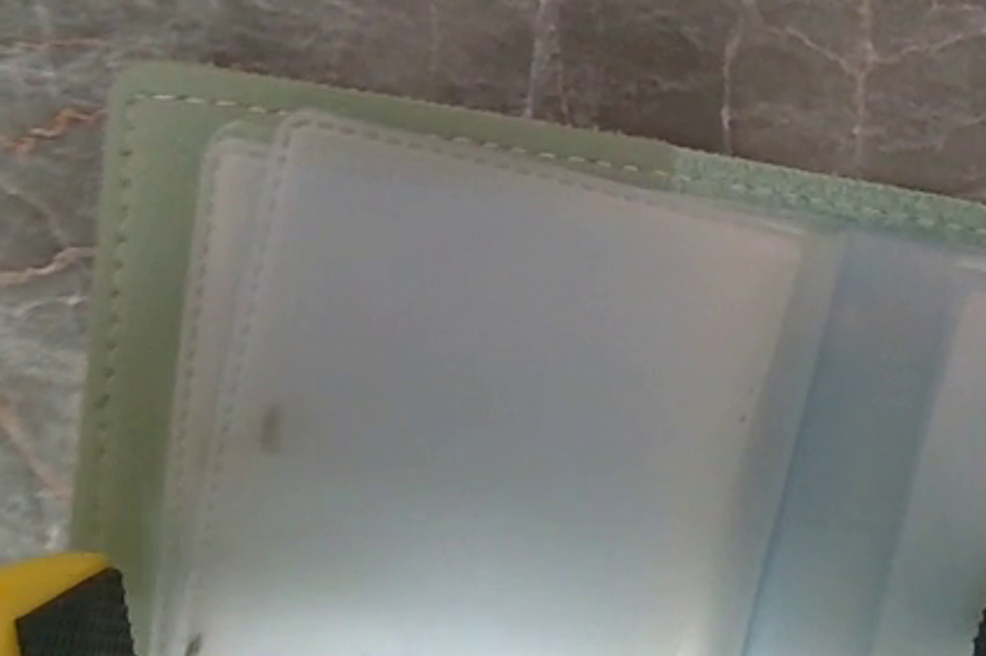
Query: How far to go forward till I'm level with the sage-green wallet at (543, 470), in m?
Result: Around 0.010 m forward.
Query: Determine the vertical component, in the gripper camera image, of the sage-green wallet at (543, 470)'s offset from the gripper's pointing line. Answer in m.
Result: Moving 0.008 m up aligns it.
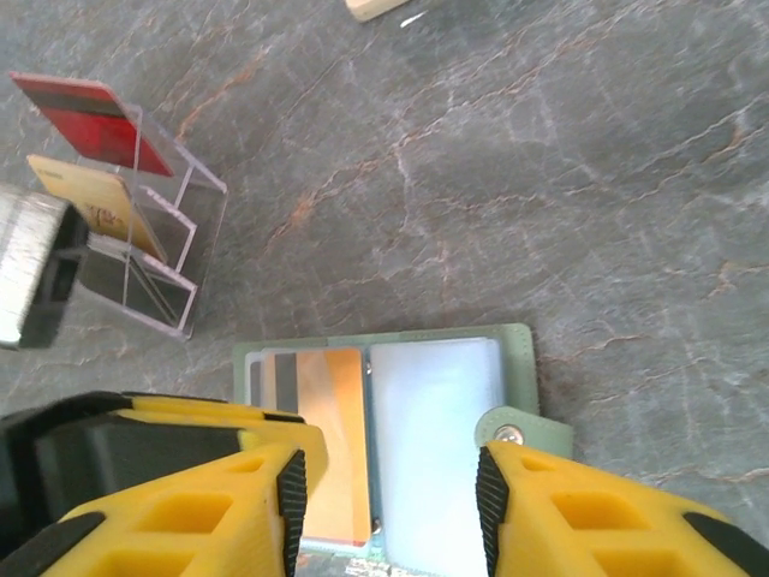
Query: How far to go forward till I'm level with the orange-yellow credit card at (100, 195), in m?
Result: Around 0.177 m forward.
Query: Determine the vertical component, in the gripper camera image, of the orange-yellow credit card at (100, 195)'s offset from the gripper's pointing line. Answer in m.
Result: Moving 0.006 m up aligns it.
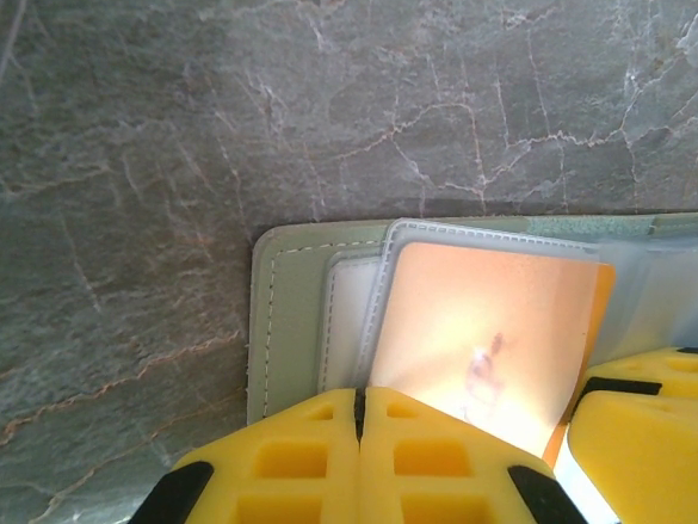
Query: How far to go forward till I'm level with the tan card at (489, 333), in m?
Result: Around 0.013 m forward.
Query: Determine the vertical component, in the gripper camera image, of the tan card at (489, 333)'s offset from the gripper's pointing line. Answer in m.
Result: Moving 0.010 m up aligns it.
